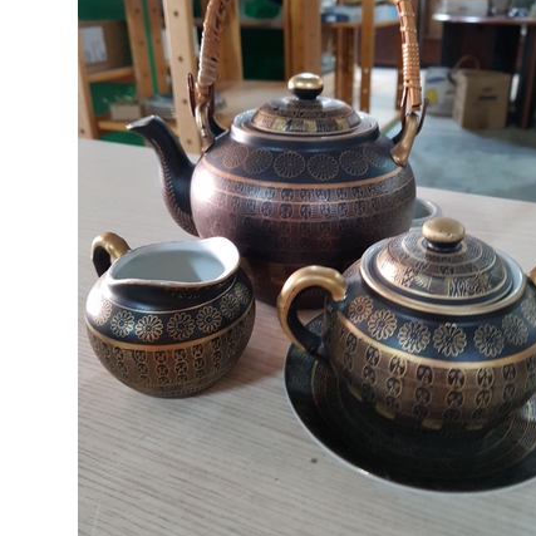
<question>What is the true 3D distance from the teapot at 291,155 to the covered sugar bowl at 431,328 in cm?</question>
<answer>15.2</answer>
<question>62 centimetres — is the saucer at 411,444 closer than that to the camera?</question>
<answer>yes</answer>
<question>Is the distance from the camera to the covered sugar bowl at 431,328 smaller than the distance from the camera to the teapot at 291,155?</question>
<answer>yes</answer>
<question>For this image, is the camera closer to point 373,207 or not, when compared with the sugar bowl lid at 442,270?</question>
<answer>no</answer>
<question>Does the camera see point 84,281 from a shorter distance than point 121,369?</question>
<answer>no</answer>
